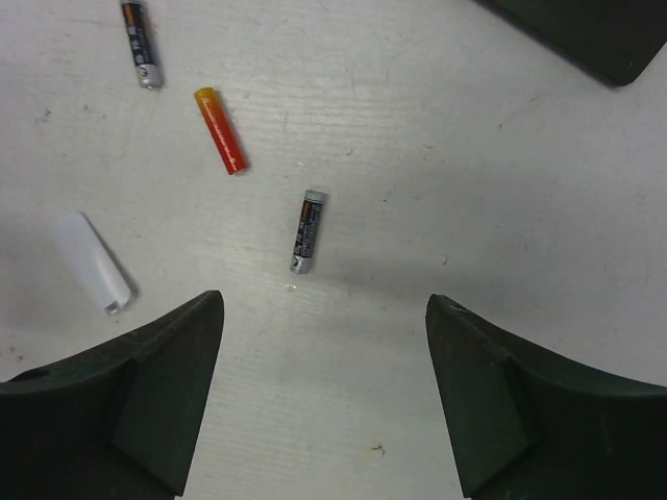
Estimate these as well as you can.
From where the picture was taken, the spot at <134, 169> is about twenty-two centimetres away.
The estimated depth of the spot at <480, 375> from the camera is nine centimetres.
By my estimate, the spot at <634, 342> is twenty centimetres from the camera.
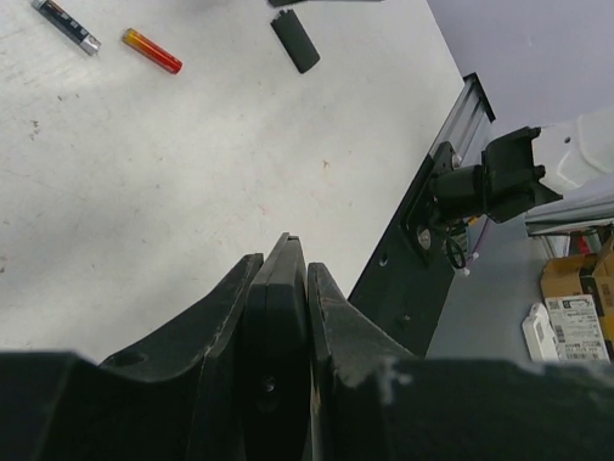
From where the picture was taken, the spot at <411, 80> is about sixty-three centimetres away.
The estimated depth of the spot at <393, 176> from the camera is fifty-six centimetres.
By my estimate, the spot at <35, 189> is twenty-six centimetres from the camera.
